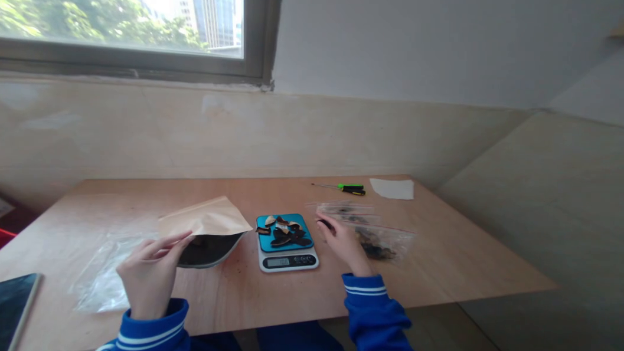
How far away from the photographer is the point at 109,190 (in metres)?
0.47

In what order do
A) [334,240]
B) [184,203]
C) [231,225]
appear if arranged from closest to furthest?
[231,225]
[334,240]
[184,203]

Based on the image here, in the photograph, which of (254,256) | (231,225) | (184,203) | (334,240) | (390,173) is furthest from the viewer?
(390,173)

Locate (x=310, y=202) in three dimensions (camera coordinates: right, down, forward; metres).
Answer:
(-0.008, 0.117, 0.628)

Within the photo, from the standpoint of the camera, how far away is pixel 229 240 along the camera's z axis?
427 millimetres

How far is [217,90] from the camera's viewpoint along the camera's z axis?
430 mm

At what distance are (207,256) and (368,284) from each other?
1.037 feet

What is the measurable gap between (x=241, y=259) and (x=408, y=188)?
2.217 ft

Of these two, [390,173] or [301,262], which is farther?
[390,173]

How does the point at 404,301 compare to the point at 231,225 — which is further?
the point at 404,301

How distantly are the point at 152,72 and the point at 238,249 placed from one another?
0.58m

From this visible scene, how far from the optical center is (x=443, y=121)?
76.4cm

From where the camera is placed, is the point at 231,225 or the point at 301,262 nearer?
the point at 231,225

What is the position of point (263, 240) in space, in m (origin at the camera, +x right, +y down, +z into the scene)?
(-0.114, 0.205, 0.425)

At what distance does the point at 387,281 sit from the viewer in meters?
0.45

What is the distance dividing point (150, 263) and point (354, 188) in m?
0.64

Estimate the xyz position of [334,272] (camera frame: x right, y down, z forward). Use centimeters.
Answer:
(4.6, 29.0, 43.3)

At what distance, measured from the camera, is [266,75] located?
451 mm

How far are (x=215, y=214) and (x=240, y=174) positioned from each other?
1.064 ft

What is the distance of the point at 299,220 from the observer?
50.5 cm

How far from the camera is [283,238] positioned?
0.43m

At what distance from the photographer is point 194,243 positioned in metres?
0.33

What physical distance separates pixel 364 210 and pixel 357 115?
372mm
